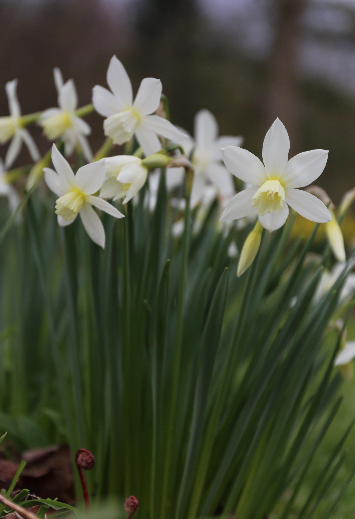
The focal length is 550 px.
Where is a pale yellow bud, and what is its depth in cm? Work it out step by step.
Position in the image: (249, 248)
Opposite edges: (238, 277), (260, 223)
Size in pixels = sqrt((260 - 238)**2 + (277 - 223)**2) = 58 px
Real size ~ 3.1 cm
Distance from the camera = focal length * real size / size in pixels = 550 * 3.1 / 58 = 29.4 cm
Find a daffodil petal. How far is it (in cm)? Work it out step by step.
Position in the image: (276, 149)
Opposite edges: (273, 176), (278, 117)
Size in pixels = sqrt((278 - 273)**2 + (176 - 117)**2) = 59 px
Real size ~ 2.9 cm
Distance from the camera = focal length * real size / size in pixels = 550 * 2.9 / 59 = 27.0 cm
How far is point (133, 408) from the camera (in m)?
0.346
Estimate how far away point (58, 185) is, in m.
0.308
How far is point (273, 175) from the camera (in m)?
0.280
